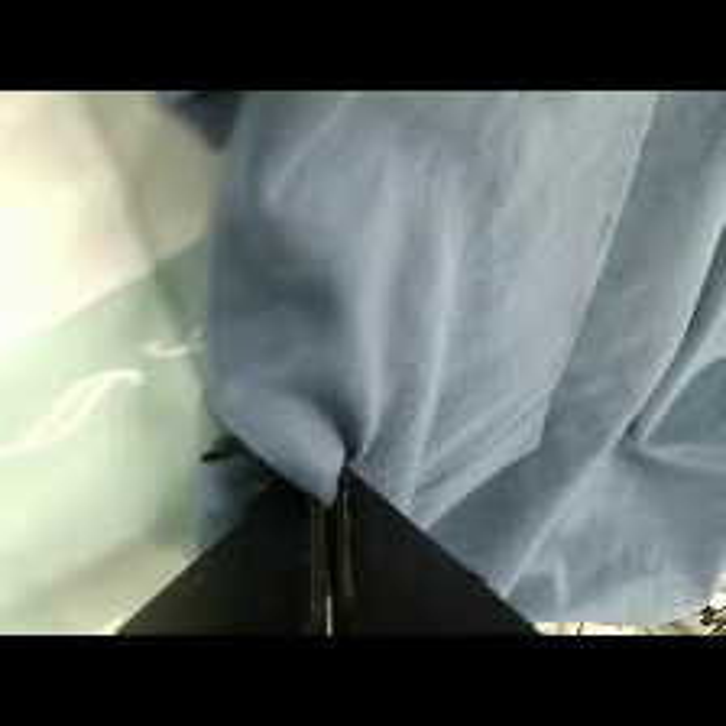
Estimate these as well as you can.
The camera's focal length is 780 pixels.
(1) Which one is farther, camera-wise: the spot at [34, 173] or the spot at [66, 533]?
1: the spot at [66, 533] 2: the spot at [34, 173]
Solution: 1
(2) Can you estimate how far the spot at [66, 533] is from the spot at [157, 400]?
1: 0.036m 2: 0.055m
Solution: 1
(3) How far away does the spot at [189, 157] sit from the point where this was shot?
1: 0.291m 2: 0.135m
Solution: 2
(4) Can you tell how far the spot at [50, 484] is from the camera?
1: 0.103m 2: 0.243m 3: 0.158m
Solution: 3
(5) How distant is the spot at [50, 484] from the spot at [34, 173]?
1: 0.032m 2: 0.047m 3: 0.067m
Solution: 3
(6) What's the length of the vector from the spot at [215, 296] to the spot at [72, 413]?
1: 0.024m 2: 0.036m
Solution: 2
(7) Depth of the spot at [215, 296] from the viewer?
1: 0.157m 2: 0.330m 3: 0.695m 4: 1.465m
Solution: 1
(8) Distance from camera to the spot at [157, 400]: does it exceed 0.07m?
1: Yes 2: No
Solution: 1
